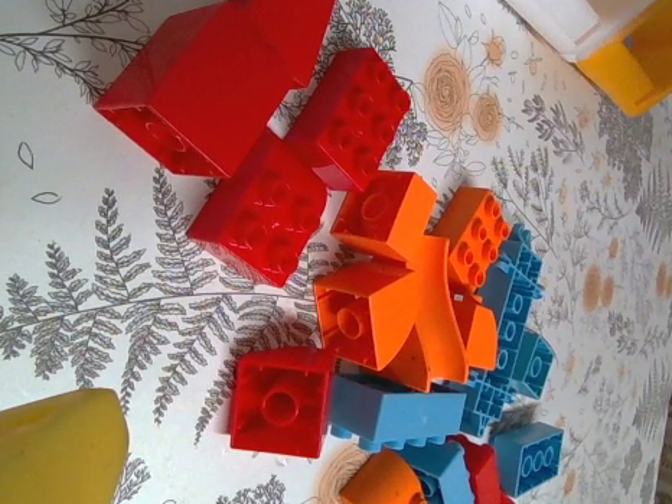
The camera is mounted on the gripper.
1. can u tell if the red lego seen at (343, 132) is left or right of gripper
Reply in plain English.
Relative to my fingers, the red lego seen at (343, 132) is on my left.
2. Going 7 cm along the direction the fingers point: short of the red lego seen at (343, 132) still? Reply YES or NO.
YES
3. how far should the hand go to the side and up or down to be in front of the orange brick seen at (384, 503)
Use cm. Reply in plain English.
To face the orange brick seen at (384, 503) head-on, the hand should translate 0.5 cm left and 15.7 cm down.
